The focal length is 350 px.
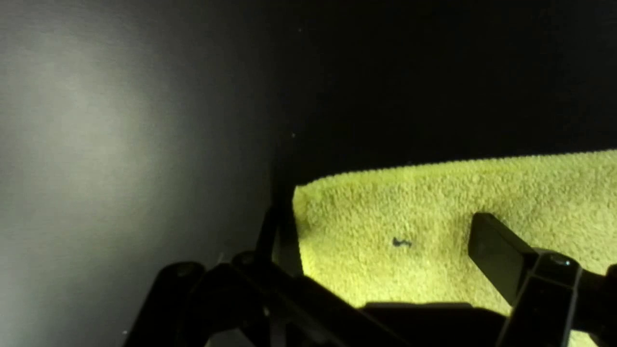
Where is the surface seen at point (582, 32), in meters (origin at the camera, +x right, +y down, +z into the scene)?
(0.104, -0.054, 0.135)

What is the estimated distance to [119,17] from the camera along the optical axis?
0.13m

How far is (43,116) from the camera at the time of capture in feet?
0.47

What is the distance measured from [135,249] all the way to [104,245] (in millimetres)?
14

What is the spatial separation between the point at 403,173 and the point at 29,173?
0.527 ft

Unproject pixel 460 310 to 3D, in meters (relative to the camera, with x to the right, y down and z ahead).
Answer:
(0.040, 0.036, 0.094)

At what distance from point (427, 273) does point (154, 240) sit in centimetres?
12.9

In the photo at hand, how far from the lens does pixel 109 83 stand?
0.14 meters

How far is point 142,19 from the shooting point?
0.425 ft

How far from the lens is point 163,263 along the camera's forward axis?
171 mm

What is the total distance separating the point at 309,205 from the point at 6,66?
130mm

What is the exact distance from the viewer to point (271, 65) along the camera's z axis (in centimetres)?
13.7

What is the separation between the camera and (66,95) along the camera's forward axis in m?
0.14

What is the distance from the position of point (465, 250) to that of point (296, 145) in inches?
3.58

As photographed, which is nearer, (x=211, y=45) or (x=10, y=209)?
(x=211, y=45)

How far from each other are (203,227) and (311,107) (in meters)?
0.07

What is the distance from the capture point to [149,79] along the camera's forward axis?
138 mm

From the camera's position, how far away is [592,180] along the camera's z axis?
15.4cm

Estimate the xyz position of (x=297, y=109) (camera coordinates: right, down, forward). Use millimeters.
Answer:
(-5, -27, 144)

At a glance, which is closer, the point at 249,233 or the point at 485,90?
the point at 485,90

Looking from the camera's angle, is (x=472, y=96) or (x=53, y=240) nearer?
(x=472, y=96)
